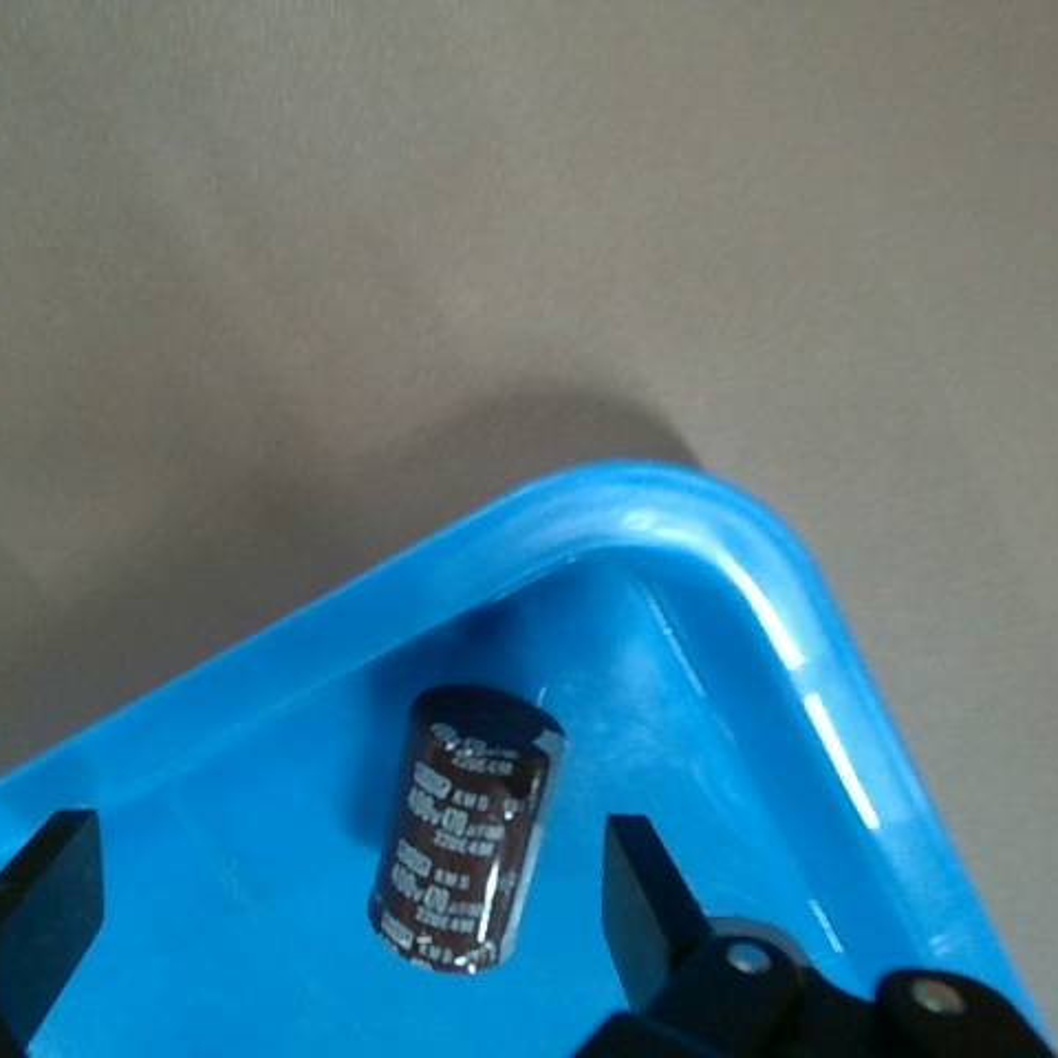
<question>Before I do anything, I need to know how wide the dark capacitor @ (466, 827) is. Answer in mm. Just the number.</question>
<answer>27</answer>
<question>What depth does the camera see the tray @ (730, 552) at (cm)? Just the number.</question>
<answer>13.8</answer>
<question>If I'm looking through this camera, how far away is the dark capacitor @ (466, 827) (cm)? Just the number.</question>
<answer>15.3</answer>
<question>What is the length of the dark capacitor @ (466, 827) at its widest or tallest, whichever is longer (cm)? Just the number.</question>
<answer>5.3</answer>
